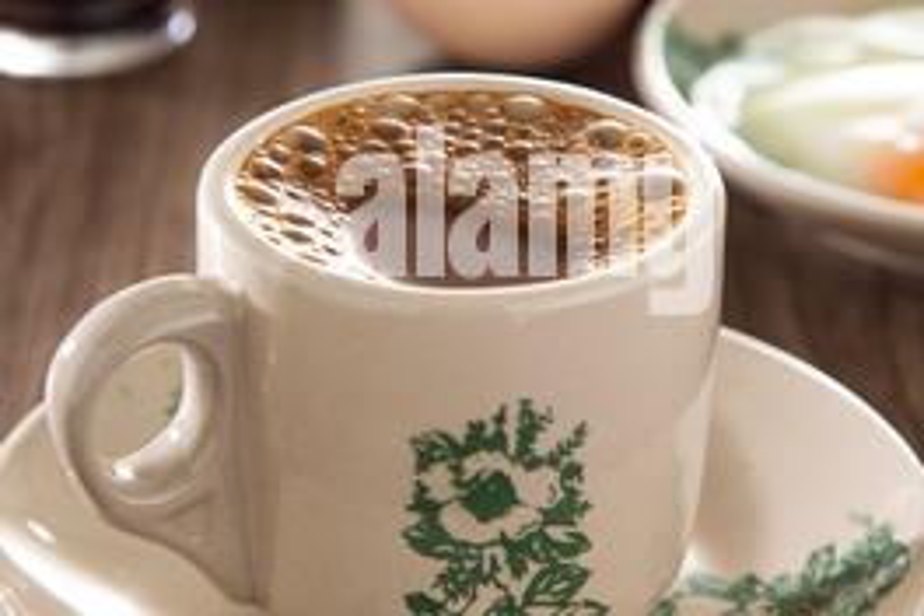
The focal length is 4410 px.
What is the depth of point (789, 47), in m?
0.952
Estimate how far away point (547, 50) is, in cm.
96.8
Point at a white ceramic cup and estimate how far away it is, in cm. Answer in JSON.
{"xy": [418, 432], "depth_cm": 67.4}
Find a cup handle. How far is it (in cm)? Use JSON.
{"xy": [183, 449], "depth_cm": 69.6}
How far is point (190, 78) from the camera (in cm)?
97.4
